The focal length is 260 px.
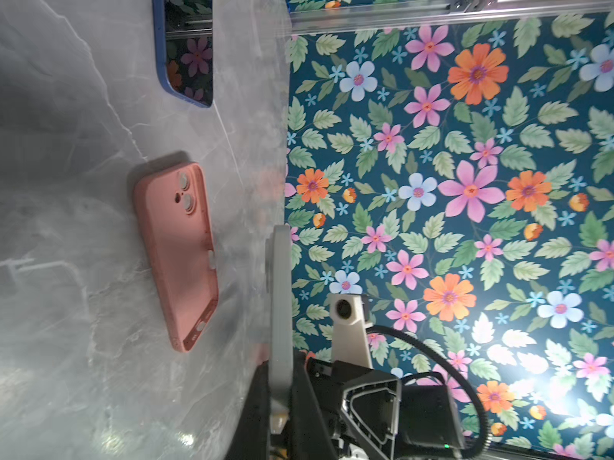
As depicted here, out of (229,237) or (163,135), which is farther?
(229,237)

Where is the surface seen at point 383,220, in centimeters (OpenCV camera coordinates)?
(19.5, -2.3, 69.6)

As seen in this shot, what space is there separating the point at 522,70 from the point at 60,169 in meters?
0.819

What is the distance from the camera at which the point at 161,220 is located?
0.184m

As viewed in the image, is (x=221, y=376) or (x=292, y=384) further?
(x=221, y=376)

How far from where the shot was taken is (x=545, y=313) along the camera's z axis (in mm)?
677

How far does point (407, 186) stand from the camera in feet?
2.213

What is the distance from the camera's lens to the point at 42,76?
10.3 centimetres

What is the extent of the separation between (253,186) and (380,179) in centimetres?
39.4

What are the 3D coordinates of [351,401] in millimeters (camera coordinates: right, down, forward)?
(41, 152, 245)

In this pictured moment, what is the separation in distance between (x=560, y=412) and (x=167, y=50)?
41.90 inches

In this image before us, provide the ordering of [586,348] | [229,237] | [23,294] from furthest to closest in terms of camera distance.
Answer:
[586,348]
[229,237]
[23,294]

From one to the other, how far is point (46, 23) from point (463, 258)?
78.3cm

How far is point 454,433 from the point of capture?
251mm

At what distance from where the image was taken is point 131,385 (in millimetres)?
167

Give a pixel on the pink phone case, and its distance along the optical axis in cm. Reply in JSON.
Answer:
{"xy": [178, 255], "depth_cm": 20.8}

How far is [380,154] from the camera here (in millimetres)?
671

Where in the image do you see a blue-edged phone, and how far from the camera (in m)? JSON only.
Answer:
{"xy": [187, 52], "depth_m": 0.192}

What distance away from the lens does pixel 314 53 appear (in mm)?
653
